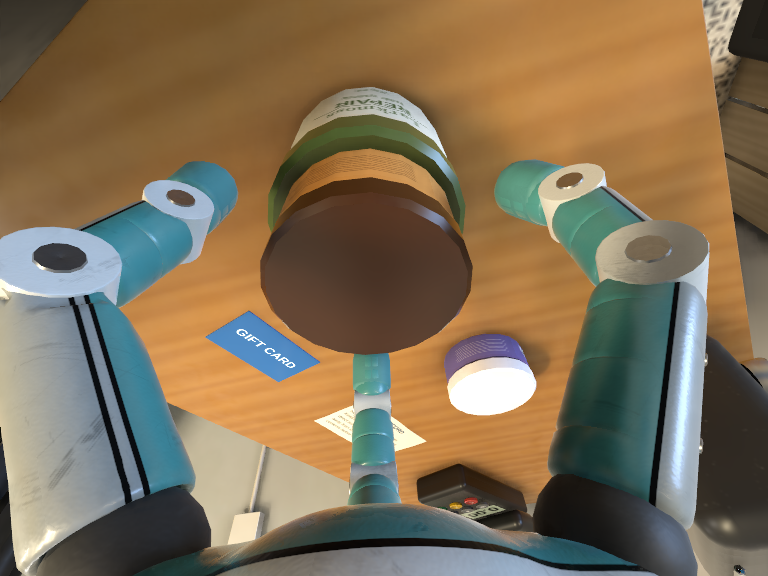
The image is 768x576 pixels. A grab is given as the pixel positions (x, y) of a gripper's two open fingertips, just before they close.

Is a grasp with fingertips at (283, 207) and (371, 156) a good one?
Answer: No

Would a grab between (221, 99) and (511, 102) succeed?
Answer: No

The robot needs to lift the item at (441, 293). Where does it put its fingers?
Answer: [[253, 230], [478, 233]]

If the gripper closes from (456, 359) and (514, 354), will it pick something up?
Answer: No

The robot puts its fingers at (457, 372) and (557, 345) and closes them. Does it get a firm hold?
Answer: No

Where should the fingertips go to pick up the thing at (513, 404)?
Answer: [[435, 375], [534, 352]]

